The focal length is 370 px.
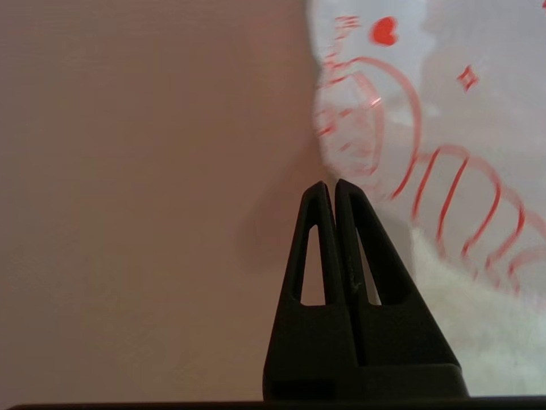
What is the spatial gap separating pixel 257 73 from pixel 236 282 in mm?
171

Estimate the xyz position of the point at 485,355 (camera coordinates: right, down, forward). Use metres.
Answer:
(0.234, 0.166, 0.392)

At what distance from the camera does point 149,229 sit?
0.251 meters

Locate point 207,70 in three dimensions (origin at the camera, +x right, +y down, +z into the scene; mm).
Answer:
(-47, -96, 269)

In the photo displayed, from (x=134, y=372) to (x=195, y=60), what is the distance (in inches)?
8.41

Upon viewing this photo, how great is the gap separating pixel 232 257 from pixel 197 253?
0.112 feet

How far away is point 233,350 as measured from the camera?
12.17 inches

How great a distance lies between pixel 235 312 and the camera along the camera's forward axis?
0.307m

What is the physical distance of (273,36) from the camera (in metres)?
0.313

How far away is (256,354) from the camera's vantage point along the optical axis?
12.98 inches

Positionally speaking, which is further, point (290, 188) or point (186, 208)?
point (290, 188)

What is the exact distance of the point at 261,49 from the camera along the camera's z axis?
305mm

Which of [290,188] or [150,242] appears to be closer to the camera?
[150,242]

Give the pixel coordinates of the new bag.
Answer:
(503, 113)

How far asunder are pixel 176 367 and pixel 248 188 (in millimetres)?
144

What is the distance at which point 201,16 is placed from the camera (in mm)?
262

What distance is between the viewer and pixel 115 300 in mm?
243
